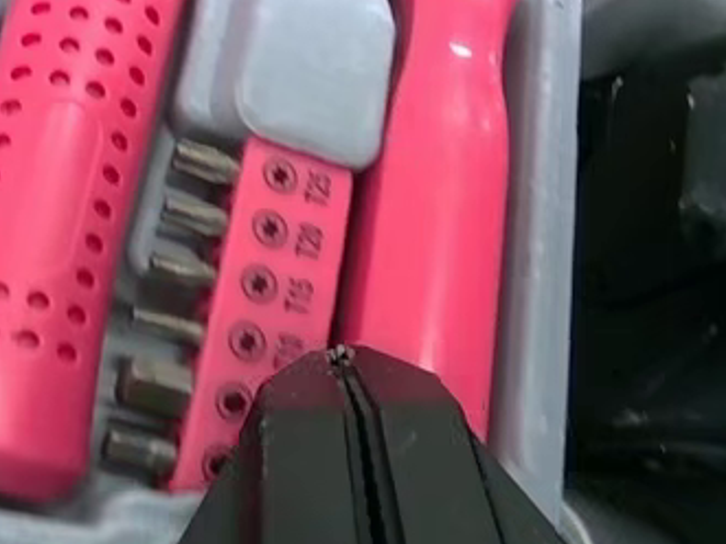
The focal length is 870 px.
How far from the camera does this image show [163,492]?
91 mm

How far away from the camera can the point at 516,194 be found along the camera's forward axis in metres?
0.118

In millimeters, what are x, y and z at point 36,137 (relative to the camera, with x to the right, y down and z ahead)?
(-37, -15, 93)

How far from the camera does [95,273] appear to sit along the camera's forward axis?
0.092 metres

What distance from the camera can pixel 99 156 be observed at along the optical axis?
0.096 metres

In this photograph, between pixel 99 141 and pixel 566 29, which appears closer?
pixel 99 141

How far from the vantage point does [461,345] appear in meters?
0.105

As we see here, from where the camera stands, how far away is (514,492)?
70mm

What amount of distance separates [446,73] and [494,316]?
33 mm

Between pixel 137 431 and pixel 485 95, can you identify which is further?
pixel 485 95

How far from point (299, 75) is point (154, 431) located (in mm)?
47

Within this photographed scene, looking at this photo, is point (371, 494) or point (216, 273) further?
point (216, 273)

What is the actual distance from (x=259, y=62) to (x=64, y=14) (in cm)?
2.4

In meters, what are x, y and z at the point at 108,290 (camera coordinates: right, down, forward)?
(-0.029, 0.002, 0.094)

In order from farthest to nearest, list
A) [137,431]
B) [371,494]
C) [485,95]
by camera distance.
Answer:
[485,95], [137,431], [371,494]

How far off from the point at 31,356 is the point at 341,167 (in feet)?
0.150

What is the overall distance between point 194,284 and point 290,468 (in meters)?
0.041

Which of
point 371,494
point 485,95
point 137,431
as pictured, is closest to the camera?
point 371,494

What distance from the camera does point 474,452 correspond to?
71 millimetres

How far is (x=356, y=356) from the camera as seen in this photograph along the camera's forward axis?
0.092m

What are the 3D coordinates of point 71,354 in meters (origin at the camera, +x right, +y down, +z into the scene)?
(-0.031, 0.009, 0.089)

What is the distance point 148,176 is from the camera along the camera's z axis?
10.6cm

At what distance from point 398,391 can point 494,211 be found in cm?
4.1
